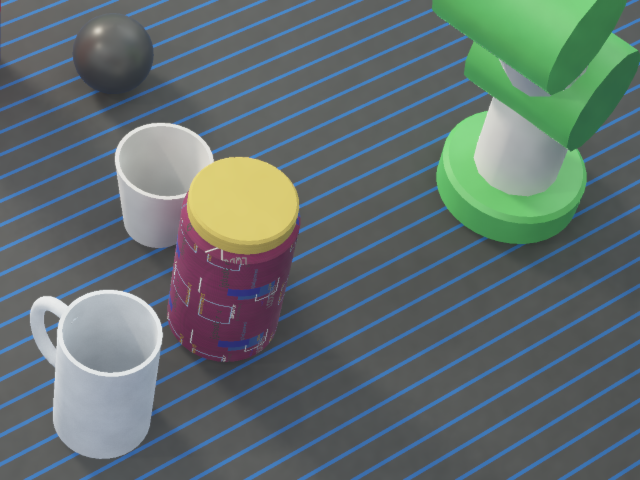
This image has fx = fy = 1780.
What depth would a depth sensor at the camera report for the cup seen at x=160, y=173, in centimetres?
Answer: Around 141 cm.
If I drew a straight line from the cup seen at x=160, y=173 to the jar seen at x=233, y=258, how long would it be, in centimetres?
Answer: Looks like 20 cm.
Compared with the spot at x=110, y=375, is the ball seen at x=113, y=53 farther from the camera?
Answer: Yes
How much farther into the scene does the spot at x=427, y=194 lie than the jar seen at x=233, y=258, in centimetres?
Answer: Depth difference is 24 cm.
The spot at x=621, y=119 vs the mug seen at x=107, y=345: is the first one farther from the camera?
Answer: Yes
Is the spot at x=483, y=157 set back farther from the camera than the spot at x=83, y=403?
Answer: Yes
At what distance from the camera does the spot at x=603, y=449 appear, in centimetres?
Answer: The camera is 135 cm from the spot at x=603, y=449.
